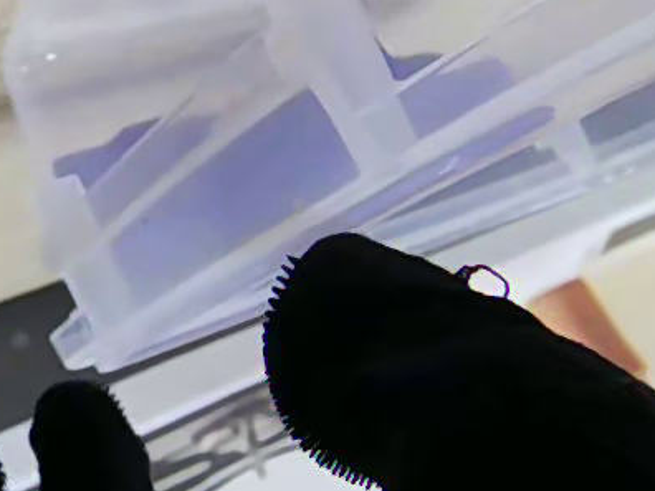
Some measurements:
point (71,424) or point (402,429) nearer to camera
Point (402,429)

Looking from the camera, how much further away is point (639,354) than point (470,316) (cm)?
61.0 centimetres

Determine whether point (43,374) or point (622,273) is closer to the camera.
Point (43,374)

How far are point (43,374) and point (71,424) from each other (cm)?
35.5 centimetres

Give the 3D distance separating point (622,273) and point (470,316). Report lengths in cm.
65.7 centimetres

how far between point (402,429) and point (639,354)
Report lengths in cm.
65.1 centimetres

